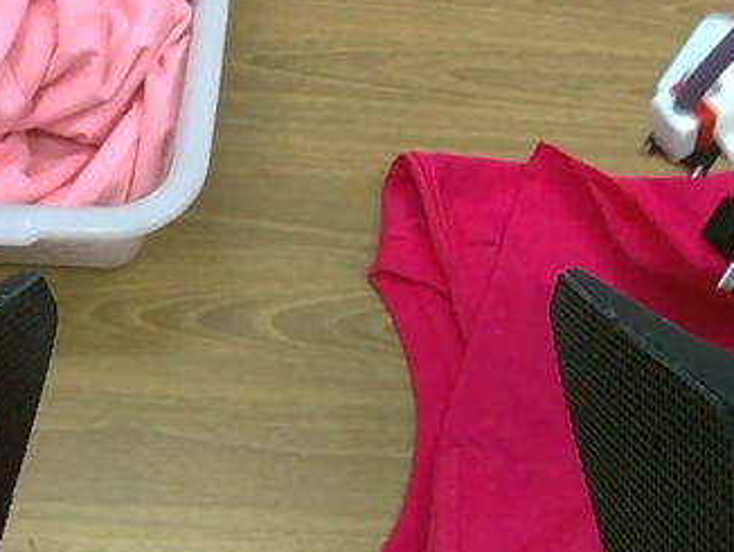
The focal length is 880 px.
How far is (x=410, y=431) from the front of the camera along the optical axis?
0.422m

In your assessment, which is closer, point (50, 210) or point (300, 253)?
point (50, 210)

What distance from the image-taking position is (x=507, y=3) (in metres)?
0.563

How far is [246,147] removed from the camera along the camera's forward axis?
483 mm

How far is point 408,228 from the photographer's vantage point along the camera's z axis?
1.516ft

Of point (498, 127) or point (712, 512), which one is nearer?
point (712, 512)

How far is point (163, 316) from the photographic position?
430 mm

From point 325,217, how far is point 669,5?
0.294 m

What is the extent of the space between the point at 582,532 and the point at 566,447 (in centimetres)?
3.8

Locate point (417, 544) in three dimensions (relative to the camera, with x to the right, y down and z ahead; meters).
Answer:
(0.021, 0.115, 0.395)

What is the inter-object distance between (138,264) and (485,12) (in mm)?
276

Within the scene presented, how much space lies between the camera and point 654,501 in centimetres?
11.0

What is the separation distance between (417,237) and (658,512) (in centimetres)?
35.5

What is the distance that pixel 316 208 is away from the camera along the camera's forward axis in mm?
470

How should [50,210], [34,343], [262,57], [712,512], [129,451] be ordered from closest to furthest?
[712,512] → [34,343] → [50,210] → [129,451] → [262,57]

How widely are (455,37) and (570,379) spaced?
43.0 cm

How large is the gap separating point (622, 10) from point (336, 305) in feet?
0.964

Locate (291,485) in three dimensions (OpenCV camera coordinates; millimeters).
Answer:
(-34, 92, 403)

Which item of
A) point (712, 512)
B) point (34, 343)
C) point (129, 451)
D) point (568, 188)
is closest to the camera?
point (712, 512)

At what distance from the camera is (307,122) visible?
496 mm

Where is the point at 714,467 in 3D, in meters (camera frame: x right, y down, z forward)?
(0.035, 0.019, 0.091)

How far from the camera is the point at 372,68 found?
20.53 inches

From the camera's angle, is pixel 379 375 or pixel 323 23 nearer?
pixel 379 375
